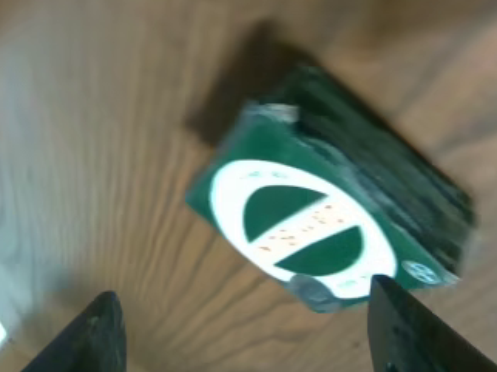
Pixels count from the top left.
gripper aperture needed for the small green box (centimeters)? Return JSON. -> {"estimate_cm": 6.4}
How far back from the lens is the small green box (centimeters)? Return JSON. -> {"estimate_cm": 12.6}
